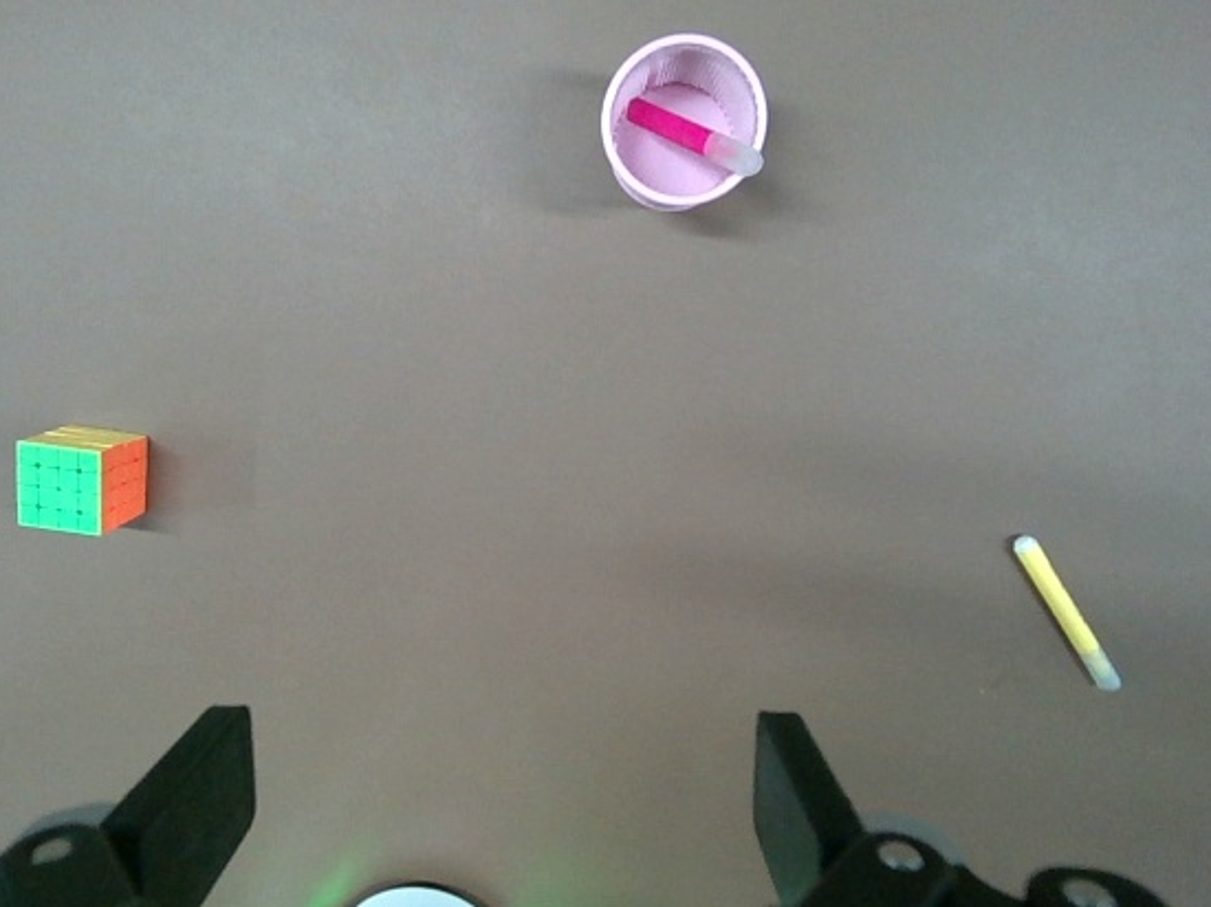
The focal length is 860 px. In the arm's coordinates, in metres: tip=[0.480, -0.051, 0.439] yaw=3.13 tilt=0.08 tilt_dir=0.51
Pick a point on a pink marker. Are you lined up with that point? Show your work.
Pink marker: pixel (699, 139)
Spot straight below the gripper: (588, 447)
Offset right in the picture ≈ 0.070 m
Offset up in the picture ≈ 0.189 m
Picture right, in the arm's axes = (cos(yaw), sin(yaw)) = (cos(3.13), sin(3.13)) = (-1.000, 0.012)
Picture up, in the arm's axes = (-sin(yaw), cos(yaw)) = (-0.012, -1.000)
Move = offset right × picture right + offset up × picture up = 0.070 × (-1.000, 0.012) + 0.189 × (-0.012, -1.000) = (-0.072, -0.188) m
Target = tip + move = (0.480, -0.051) + (-0.072, -0.188) = (0.408, -0.239) m
Distance to move = √((-0.072)² + (-0.188)²) = 0.201 m
Lined up (within 0.02 m)? 0.201 ≥ 0.02, so no
